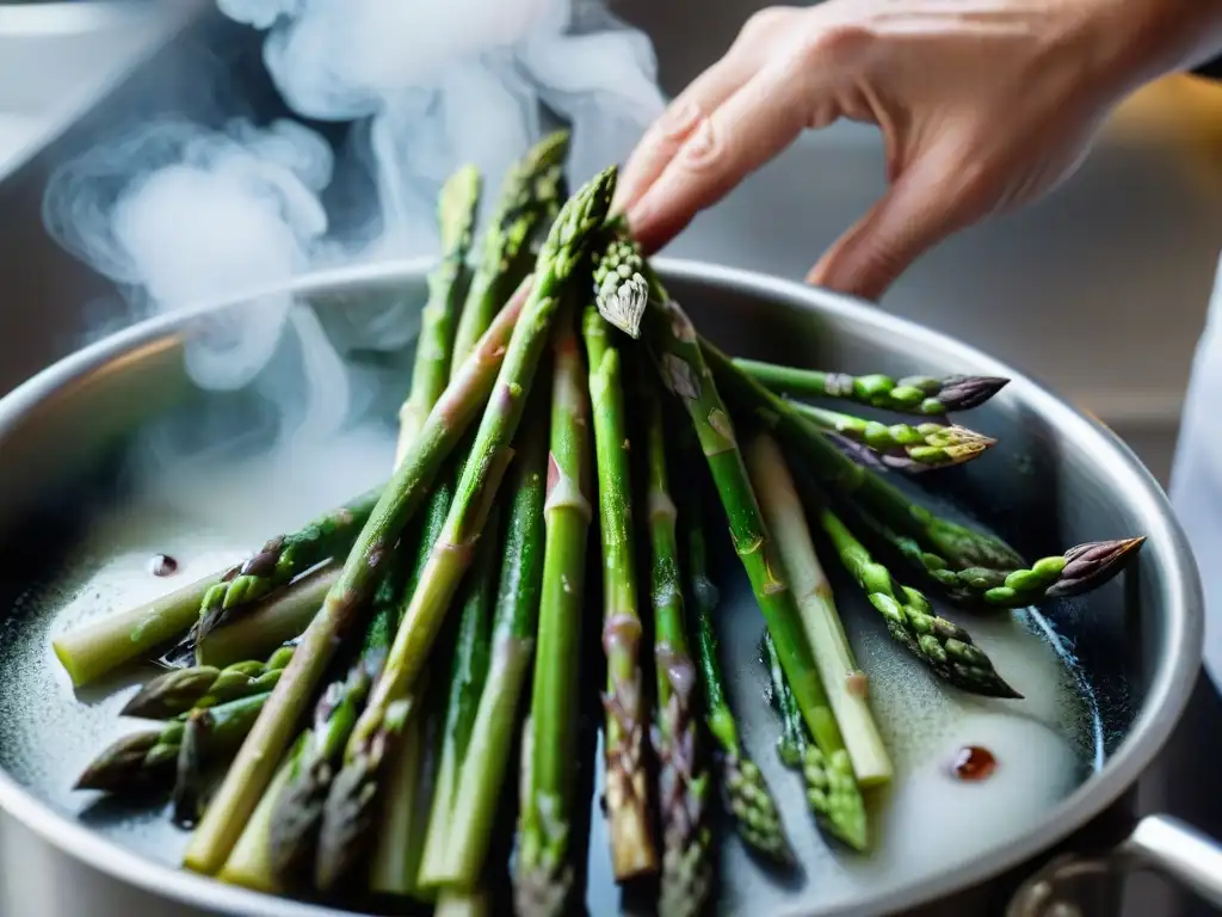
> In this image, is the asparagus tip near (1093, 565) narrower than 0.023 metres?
yes
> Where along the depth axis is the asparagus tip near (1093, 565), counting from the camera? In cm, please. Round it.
Around 41 centimetres.
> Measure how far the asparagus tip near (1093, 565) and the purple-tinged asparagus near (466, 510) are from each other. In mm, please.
Looks like 153 millimetres.
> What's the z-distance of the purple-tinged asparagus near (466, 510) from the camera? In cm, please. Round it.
About 41 centimetres from the camera.
